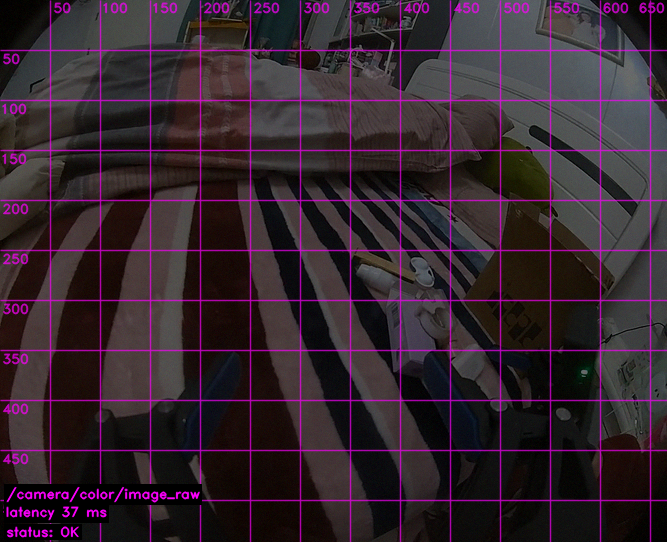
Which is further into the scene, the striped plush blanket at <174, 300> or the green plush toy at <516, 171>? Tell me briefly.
The green plush toy is further.

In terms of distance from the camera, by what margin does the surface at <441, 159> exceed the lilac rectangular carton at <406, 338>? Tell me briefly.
Something like 35.1 centimeters.

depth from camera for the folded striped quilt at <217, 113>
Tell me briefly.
The depth is 35.6 centimeters.

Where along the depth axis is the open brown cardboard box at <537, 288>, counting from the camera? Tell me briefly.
Roughly 23.2 centimeters from the viewpoint.

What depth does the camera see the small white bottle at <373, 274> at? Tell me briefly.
Its depth is about 30.8 centimeters.

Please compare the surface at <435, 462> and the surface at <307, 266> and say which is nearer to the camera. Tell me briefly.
The surface at <435, 462> is closest.

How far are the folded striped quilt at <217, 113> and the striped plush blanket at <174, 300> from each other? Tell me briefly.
It comes to 35.9 centimeters.

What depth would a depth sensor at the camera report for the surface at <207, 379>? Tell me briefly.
It's roughly 8.3 centimeters from the lens.

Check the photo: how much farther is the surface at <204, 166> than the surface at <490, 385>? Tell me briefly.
Estimated 13.6 centimeters.

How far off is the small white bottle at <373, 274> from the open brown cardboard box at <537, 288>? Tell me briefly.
Straight line: 20.8 centimeters.

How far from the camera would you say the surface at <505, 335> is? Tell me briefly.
28.2 centimeters or so.

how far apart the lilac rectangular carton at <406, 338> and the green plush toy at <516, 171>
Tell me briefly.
Best guess: 76.2 centimeters.

